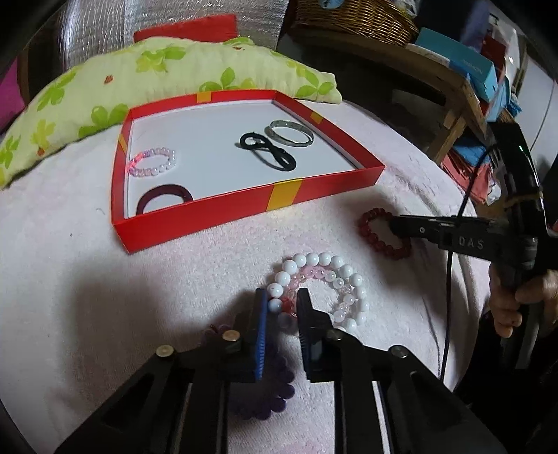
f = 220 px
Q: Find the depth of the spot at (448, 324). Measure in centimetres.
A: It's 14 centimeters away.
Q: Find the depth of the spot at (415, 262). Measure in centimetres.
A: It's 18 centimeters away.
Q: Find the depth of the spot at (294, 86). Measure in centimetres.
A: It's 38 centimeters away.
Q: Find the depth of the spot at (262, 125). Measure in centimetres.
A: It's 27 centimeters away.
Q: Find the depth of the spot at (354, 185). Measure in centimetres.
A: It's 21 centimeters away.
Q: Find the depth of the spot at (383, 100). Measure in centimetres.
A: It's 71 centimeters away.
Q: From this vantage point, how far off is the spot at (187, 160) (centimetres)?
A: Approximately 20 centimeters.
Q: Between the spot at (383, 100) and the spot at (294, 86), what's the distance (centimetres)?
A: Looks like 61 centimeters.
